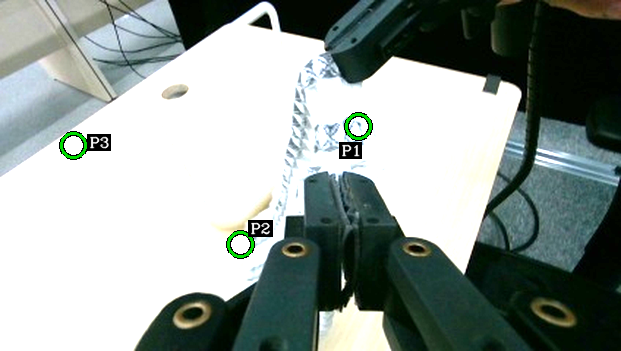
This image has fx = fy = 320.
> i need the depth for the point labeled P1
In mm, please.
It's roughly 154 millimeters from the lens.
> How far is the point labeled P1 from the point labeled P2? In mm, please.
Roughly 243 millimeters.
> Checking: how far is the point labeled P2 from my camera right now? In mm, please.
352 millimeters or so.
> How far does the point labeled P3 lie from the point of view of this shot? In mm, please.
Roughly 484 millimeters from the viewpoint.
